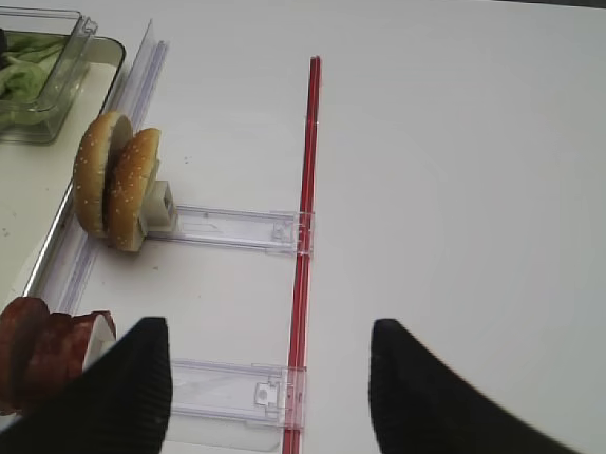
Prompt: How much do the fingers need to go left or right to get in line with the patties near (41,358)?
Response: 12.6 cm left

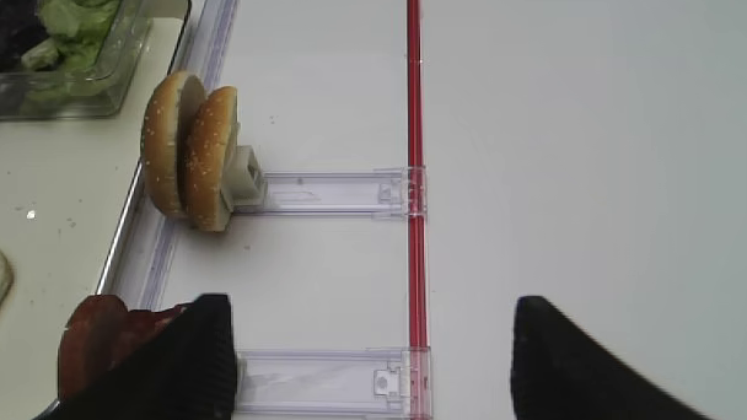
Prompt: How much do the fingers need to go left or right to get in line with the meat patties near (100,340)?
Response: 13.2 cm left

